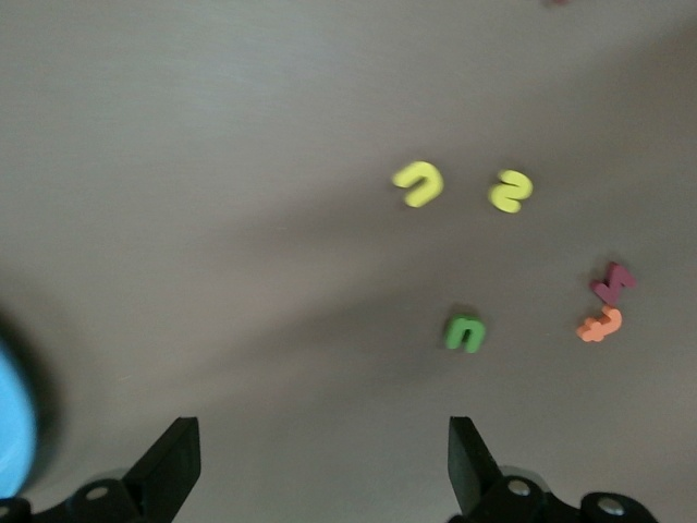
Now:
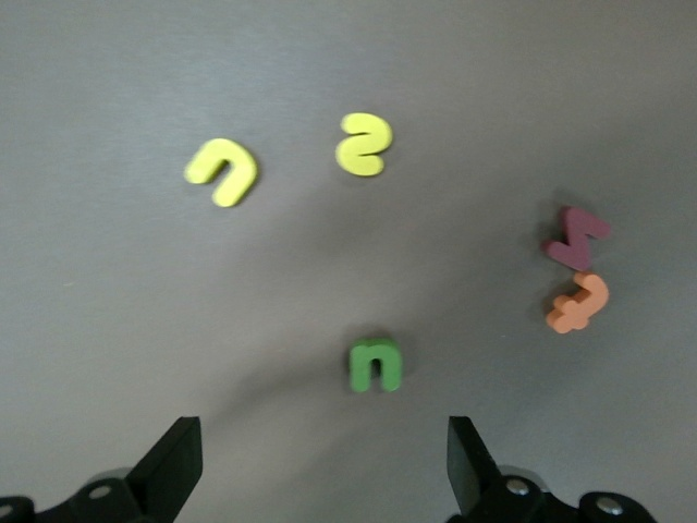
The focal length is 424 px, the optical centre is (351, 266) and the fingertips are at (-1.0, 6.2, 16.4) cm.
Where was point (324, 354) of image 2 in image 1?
[434, 318]
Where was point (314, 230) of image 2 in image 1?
[459, 236]
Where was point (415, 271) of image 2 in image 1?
[509, 279]
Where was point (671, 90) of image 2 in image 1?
out of view
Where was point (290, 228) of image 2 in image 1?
[445, 231]
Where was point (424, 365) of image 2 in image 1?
[493, 340]
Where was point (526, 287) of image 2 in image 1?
[572, 306]
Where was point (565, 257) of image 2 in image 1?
[604, 294]
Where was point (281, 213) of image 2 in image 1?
[443, 219]
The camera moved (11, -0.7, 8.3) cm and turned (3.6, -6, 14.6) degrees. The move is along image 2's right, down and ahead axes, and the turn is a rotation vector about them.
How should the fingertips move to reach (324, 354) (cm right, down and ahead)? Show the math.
Match in image 1: (434, 318)
Lens distortion: small
Without the rotation = (434, 318) rotated by (-3.6, 6, -14.6) degrees = (496, 318)
Shift in x = 496 - 324 = 172 px
Pixels from centre = 496 - 351 = 145 px
Depth = (focal length * move right - pixels from centre * move ahead) / shift = (424 * 11 - 145 * 8.3) / 172 = (4664 - 1203.5) / 172 = 3460.5 / 172 = 20.1 cm
Right of the camera = (x - centre x) * depth / focal length = (324 - 351) * 20.1 / 424 = -1.3 cm
Down from the camera = (y - centre y) * depth / focal length = (354 - 266) * 20.1 / 424 = 4.2 cm
From the fingertips = (right, down, depth) - fingertips = (-1.3, 4.2, 20.1) - (-1.0, 6.2, 16.4) = (-0.3, -2.0, 3.7) cm
Between the fingers? no
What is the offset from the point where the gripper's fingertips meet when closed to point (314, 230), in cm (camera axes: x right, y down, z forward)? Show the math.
Match in image 1: (459, 236)
Lens distortion: small
Without the rotation = (459, 236) rotated by (-3.6, 6, -14.6) degrees = (499, 229)
Shift in x = 499 - 314 = 185 px
Pixels from centre = 499 - 351 = 148 px
Depth = (focal length * move right - pixels from centre * move ahead) / shift = (424 * 11 - 148 * 8.3) / 185 = (4664 - 1228.4) / 185 = 3435.6 / 185 = 18.6 cm
Right of the camera = (x - centre x) * depth / focal length = (314 - 351) * 18.6 / 424 = -1.6 cm
Down from the camera = (y - centre y) * depth / focal length = (230 - 266) * 18.6 / 424 = -1.6 cm
From the fingertips = (right, down, depth) - fingertips = (-1.6, -1.6, 18.6) - (-1.0, 6.2, 16.4) = (-0.6, -7.8, 2.2) cm
Between the fingers? no
